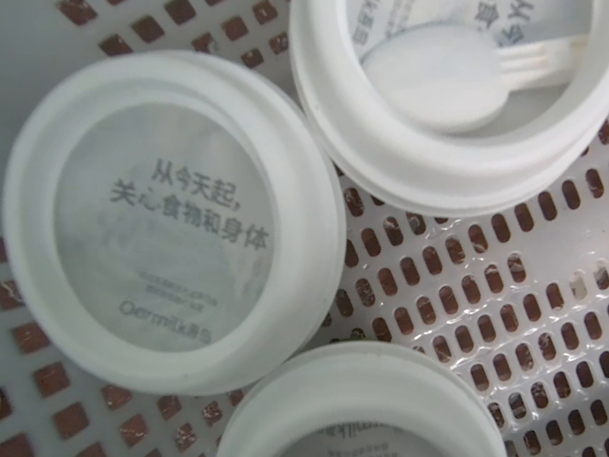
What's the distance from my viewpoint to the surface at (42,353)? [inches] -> The camera is 4.1 inches from the surface at (42,353).
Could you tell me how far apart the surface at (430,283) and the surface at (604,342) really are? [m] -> About 0.072 metres, straight-line.
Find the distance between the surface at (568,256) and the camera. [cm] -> I'd estimate 15.2 centimetres.
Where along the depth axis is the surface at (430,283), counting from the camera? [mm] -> Around 160 millimetres.
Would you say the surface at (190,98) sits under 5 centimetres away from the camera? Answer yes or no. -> no
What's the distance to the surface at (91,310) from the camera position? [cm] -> It's roughly 9.5 centimetres from the lens.
